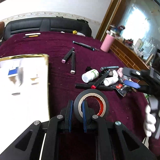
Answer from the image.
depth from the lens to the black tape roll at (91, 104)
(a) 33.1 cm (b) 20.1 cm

(b)

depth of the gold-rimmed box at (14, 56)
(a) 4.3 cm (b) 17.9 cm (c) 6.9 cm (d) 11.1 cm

(b)

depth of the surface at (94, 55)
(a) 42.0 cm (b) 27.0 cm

(a)

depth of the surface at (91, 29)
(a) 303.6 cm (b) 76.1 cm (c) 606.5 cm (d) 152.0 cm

(d)

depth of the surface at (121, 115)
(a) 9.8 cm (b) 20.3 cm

(b)

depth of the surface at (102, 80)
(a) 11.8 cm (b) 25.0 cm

(b)

